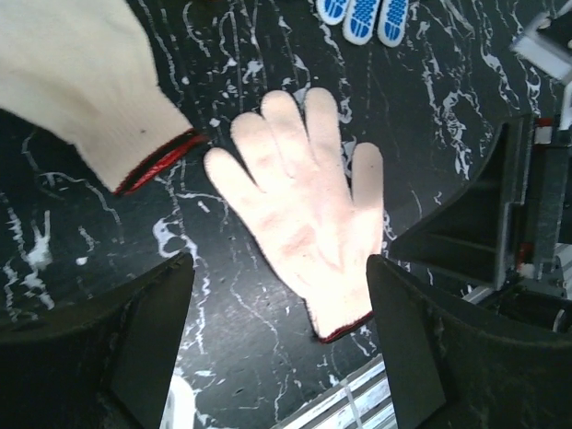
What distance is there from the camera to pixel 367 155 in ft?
1.088

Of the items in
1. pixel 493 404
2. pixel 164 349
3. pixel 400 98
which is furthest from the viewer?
pixel 400 98

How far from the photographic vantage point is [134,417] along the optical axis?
9.2 centimetres

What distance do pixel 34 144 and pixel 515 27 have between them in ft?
1.623

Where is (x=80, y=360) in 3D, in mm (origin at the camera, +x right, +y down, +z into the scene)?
(-39, 28, 67)

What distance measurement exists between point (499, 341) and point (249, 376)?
27.1 cm

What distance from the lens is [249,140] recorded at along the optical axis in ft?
0.926

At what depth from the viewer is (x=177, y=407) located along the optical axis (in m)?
0.191

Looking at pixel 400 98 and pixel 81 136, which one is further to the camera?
pixel 400 98

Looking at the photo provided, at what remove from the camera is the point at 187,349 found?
0.275 meters

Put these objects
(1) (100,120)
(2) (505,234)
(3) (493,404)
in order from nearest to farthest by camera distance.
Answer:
(3) (493,404) → (2) (505,234) → (1) (100,120)

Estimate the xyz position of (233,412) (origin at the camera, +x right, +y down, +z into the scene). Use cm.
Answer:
(-4.3, 16.3, 29.3)

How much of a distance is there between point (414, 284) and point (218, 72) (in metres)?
0.230

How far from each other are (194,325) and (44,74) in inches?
7.77

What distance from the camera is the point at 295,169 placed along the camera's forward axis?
29.9cm

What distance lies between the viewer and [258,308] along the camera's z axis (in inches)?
11.75

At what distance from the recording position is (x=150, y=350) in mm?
102

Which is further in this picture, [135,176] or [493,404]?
[135,176]

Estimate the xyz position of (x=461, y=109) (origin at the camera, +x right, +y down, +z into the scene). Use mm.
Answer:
(188, -112, 385)

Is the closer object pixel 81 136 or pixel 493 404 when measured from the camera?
pixel 493 404

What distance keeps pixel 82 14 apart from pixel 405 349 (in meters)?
0.261

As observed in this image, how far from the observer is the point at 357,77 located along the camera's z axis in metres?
0.328
